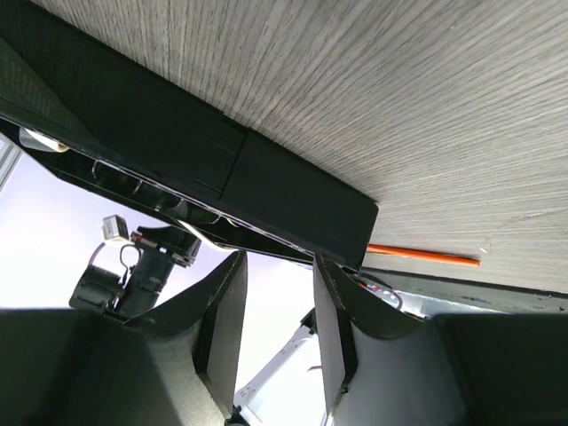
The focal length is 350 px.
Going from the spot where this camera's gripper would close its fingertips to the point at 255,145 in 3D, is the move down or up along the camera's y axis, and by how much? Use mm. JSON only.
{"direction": "up", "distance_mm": 56}

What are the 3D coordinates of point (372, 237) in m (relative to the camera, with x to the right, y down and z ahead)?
(0.085, 0.024, 0.341)

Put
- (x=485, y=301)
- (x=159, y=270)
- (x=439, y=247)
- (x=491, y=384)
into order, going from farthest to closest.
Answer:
(x=159, y=270) > (x=485, y=301) > (x=439, y=247) > (x=491, y=384)

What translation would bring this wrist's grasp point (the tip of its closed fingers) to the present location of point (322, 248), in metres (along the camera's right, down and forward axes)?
(0.025, 0.004, 0.062)

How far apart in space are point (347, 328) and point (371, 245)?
318 millimetres

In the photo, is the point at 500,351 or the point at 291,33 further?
the point at 291,33

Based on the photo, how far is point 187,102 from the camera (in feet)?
0.592

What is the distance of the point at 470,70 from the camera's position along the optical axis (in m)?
0.100

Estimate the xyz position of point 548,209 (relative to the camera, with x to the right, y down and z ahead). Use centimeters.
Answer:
(12.2, -0.2, 15.9)

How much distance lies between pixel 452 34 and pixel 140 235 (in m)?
0.562

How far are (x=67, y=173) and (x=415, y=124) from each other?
1.204 ft

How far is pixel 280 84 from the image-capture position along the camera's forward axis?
0.472 feet

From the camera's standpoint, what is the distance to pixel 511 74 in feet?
0.313

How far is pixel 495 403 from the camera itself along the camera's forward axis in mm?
29

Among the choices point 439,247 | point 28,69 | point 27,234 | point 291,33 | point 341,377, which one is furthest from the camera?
point 27,234

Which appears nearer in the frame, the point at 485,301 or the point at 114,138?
the point at 114,138

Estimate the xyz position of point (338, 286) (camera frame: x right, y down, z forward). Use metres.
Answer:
(0.015, 0.021, 0.100)

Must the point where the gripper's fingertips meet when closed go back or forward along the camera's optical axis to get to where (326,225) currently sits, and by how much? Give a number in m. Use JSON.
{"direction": "forward", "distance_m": 0.065}

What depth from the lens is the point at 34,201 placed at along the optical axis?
799 mm

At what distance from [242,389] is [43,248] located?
564 millimetres

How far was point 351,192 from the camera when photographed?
22.6 cm

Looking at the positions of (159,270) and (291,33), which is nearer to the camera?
(291,33)

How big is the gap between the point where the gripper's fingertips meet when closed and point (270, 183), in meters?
0.063

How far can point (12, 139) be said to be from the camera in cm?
22.1

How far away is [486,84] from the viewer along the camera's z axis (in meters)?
0.102

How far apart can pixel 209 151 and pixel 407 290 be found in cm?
51.0

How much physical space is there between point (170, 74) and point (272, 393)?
2.053 feet
